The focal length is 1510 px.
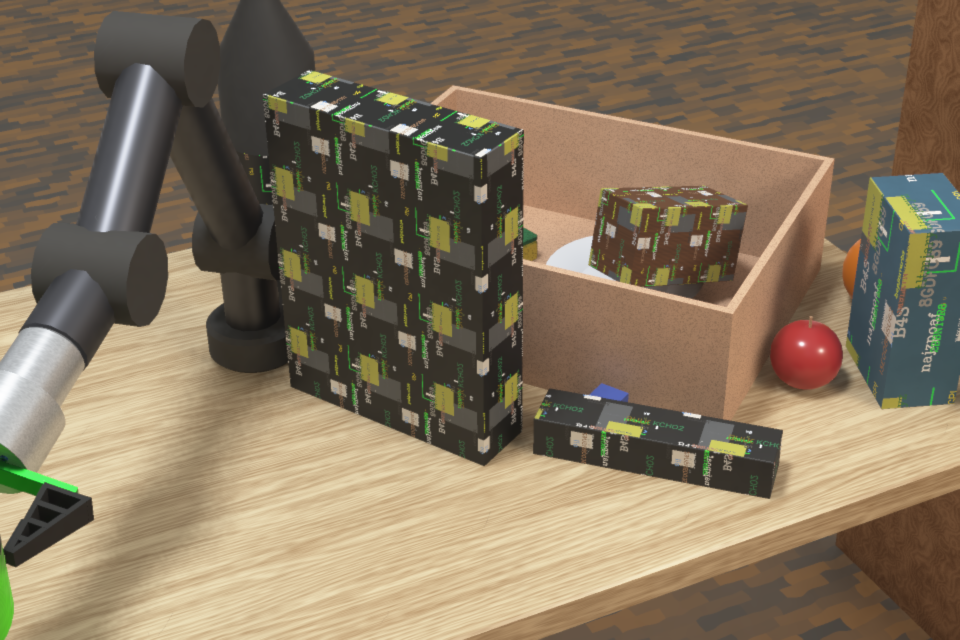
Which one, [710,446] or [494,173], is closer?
[494,173]

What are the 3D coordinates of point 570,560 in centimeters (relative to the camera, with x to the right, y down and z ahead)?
(6.7, 17.8, 111.8)

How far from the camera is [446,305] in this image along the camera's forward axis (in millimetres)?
1152

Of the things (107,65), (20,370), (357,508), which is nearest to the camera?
(20,370)

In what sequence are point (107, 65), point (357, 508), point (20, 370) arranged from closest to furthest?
point (20, 370) → point (107, 65) → point (357, 508)

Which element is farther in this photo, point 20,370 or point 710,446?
point 710,446

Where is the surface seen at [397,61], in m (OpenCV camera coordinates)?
(-0.210, -0.659, 3.838)

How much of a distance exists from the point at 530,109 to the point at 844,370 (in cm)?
42.1

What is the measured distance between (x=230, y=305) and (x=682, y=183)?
0.466 metres

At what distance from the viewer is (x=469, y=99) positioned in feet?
5.075

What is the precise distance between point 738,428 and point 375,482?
11.46 inches

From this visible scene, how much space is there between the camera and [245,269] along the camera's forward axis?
1.280m

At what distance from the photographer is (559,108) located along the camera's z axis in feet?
4.940

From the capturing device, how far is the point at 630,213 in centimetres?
133.2

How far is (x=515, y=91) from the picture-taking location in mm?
3673

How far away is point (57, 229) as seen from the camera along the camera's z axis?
1015 millimetres

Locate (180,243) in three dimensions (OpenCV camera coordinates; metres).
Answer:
(-0.608, -0.155, 3.056)

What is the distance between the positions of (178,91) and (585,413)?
1.336 ft

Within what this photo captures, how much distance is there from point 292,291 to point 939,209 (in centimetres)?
53.1

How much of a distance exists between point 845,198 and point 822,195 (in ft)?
6.093

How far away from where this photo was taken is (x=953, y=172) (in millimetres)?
1819

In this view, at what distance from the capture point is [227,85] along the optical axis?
1.320 meters
